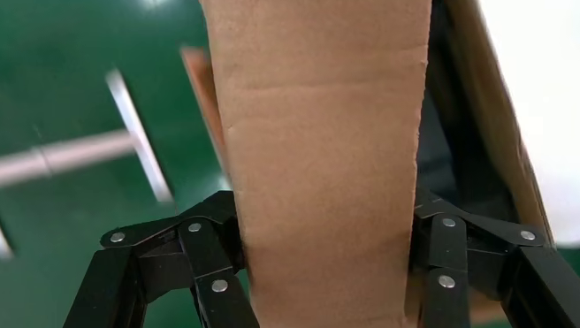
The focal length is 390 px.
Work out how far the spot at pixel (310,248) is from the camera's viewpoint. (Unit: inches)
4.9 inches
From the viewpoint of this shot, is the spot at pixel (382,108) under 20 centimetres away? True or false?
true
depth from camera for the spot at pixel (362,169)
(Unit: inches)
4.5 inches
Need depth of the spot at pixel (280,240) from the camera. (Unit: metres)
0.124 metres
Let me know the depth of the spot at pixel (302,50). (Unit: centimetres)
10.0 centimetres
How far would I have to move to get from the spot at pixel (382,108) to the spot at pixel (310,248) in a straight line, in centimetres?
5.1 centimetres
